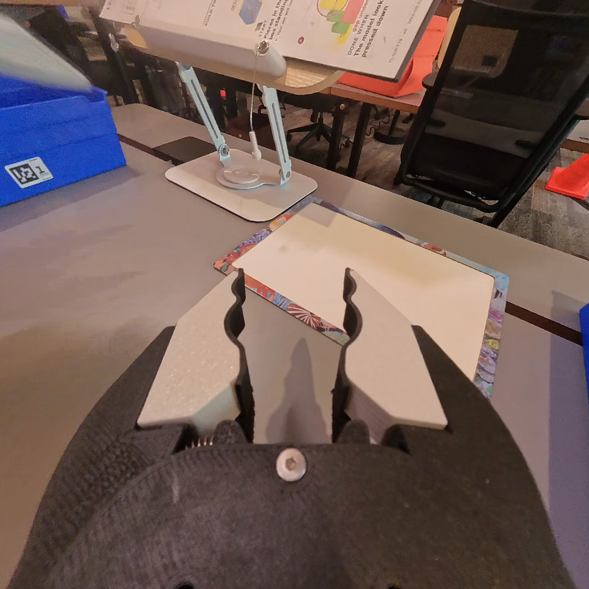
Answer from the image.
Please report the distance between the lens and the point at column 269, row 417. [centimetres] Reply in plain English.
From where the picture was taken, the point at column 269, row 417 is about 19.2 centimetres away.

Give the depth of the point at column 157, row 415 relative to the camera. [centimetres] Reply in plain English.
Along the camera's viewing axis, the point at column 157, row 415 is 6.2 centimetres out.

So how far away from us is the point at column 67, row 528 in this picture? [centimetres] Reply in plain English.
Measured from the camera, the point at column 67, row 528 is 4.4 centimetres away.

